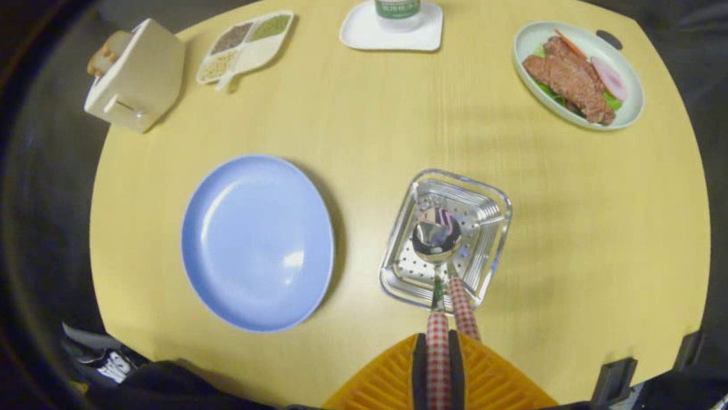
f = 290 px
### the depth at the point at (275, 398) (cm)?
27.5 cm

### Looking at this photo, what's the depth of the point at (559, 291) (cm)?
24.2 cm

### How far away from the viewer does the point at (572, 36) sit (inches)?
10.7 in

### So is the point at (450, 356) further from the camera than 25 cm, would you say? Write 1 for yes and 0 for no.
0

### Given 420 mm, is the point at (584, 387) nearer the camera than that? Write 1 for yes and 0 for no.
1

